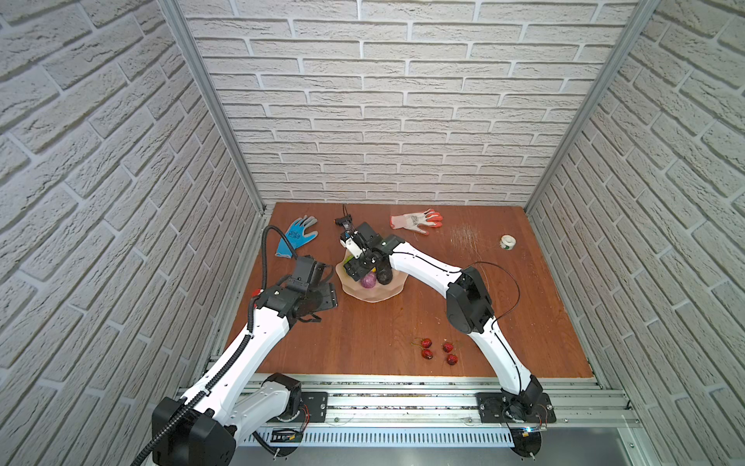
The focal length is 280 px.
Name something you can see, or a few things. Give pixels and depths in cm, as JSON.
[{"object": "aluminium base rail frame", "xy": [387, 411], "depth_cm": 75.5}]
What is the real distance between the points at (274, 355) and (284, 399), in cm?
23.8
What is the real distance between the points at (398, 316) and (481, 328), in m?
0.366
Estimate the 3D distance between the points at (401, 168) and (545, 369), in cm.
83.9
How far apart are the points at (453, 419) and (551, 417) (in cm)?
25.8
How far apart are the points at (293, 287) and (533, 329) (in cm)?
76.9
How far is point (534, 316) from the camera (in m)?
0.937
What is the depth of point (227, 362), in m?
0.439
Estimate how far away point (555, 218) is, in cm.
111.0
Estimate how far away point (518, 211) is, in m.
1.263
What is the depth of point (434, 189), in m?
1.218
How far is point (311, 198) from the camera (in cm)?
124.8
